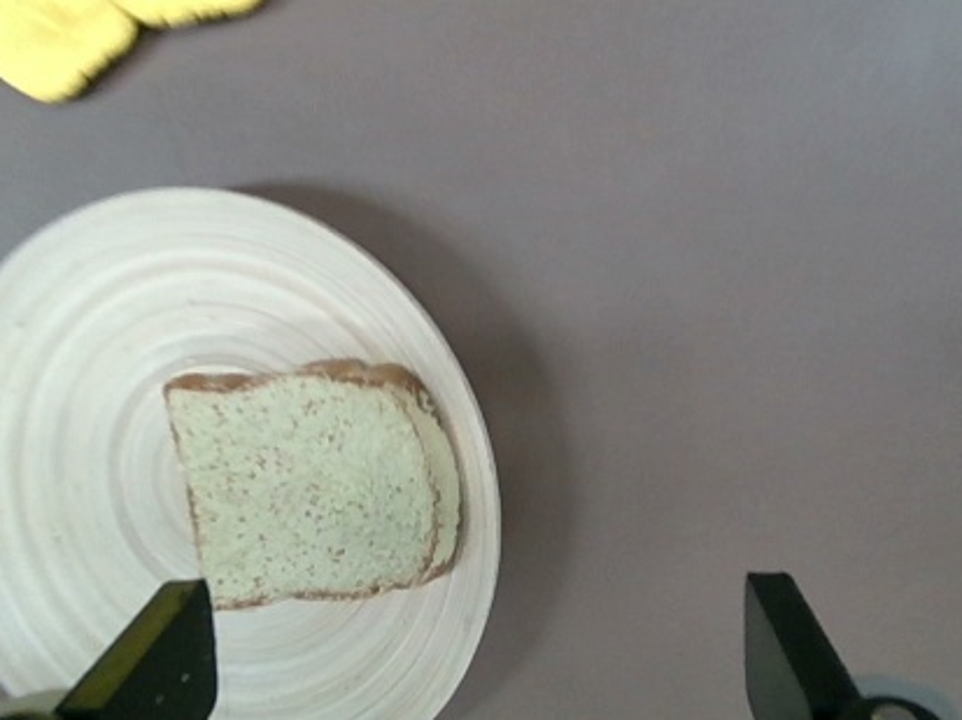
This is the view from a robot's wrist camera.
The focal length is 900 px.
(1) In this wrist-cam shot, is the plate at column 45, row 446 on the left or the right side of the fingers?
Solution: I'd say left.
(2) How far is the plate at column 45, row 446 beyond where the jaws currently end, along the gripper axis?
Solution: That'd be 295 millimetres.
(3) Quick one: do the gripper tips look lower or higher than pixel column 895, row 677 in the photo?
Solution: The gripper tips are higher in the photo.
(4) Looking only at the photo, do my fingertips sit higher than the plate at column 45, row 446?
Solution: No.
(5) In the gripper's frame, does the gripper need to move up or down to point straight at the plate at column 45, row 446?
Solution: The gripper should go down.
